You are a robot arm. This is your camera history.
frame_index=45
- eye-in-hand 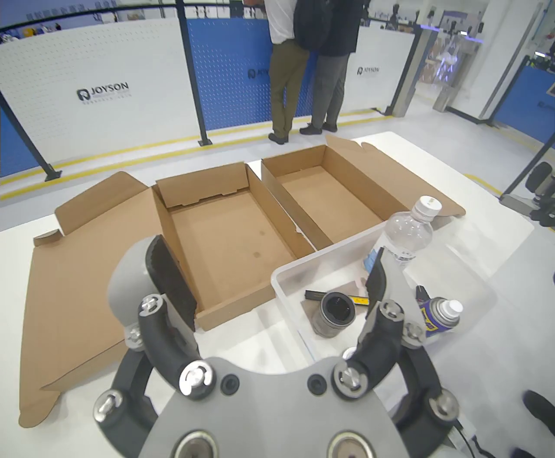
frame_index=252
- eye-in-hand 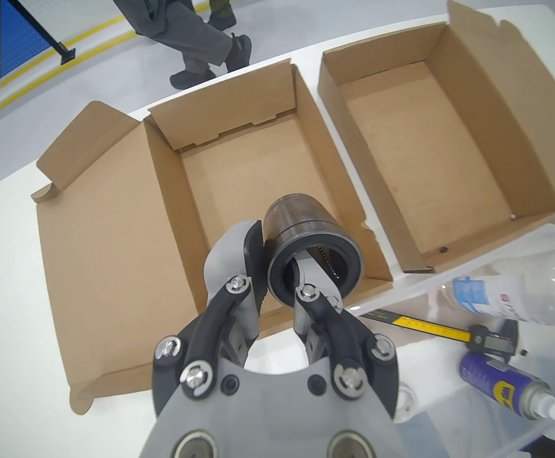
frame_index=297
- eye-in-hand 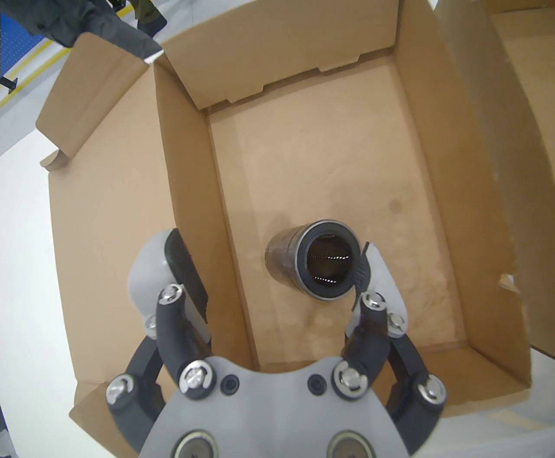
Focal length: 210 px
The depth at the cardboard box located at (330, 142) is 0.2 m.
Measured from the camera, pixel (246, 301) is 0.2 m away.
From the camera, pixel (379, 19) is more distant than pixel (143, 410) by 0.1 m.
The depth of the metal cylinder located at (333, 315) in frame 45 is 0.3 m.
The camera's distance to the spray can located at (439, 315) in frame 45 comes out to 0.3 m.
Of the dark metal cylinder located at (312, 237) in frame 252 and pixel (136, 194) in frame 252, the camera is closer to the dark metal cylinder located at (312, 237) in frame 252.
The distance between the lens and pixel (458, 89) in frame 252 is 0.3 m.
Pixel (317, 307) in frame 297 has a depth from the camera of 0.2 m.
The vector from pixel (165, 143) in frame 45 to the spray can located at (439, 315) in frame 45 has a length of 2.6 m.
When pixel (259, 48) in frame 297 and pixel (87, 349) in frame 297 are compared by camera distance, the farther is pixel (87, 349) in frame 297.
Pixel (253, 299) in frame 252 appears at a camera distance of 0.1 m.
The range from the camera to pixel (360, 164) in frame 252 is 0.3 m.
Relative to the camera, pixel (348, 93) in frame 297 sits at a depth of 0.2 m.
